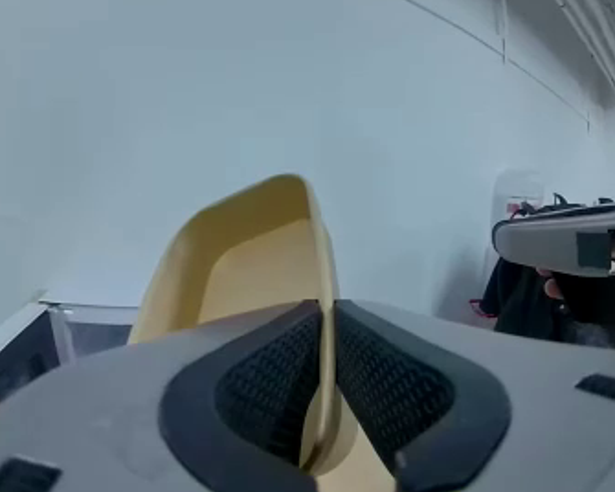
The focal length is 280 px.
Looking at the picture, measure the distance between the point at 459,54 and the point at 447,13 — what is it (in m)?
0.25

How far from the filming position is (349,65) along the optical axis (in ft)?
3.03

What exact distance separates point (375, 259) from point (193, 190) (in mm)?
792

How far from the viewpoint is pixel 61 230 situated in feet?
2.25

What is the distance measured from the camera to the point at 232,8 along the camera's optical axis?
27.05 inches

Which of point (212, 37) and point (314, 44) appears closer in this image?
point (212, 37)

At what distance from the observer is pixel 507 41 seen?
1.32 meters

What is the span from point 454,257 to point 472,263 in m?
0.21

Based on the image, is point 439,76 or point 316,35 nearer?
point 316,35

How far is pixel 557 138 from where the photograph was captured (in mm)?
1893

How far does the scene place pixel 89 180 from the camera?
684mm

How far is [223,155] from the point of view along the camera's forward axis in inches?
32.68

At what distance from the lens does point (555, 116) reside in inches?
71.81

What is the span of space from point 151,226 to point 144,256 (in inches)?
3.78

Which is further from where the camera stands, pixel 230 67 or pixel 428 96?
pixel 428 96

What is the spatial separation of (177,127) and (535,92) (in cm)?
253.2

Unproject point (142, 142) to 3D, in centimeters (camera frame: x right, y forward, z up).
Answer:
(-49.8, 71.6, 28.3)

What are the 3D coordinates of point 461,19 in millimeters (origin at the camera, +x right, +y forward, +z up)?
(920, 1114, 1262)

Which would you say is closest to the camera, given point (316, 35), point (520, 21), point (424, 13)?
point (316, 35)

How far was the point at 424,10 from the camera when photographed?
100.2cm

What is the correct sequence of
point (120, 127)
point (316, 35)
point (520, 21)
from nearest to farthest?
point (120, 127) → point (316, 35) → point (520, 21)

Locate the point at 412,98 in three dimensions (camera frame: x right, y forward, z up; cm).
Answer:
(48.8, 109.1, 65.8)

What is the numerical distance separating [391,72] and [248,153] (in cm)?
74.1
